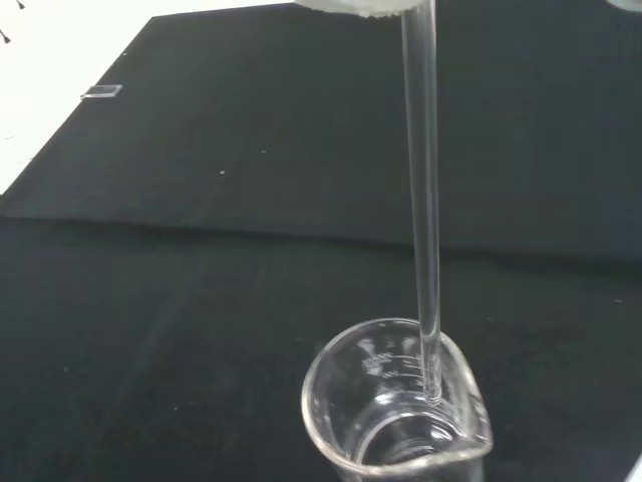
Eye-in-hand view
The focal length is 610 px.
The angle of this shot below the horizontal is 46 degrees.
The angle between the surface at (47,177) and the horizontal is 0 degrees.
